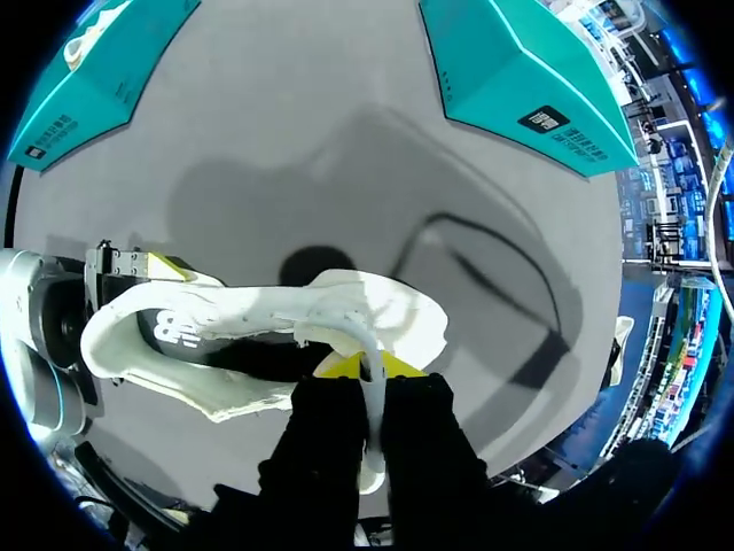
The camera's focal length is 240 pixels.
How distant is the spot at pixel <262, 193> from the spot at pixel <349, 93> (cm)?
14.4 centimeters
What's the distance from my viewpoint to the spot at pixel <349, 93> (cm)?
21.7 centimeters
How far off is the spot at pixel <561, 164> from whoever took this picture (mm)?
303 millimeters
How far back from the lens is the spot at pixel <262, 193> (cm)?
20.3 centimeters
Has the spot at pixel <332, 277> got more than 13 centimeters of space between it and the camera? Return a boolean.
true
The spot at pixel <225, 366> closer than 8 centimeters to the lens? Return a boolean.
false
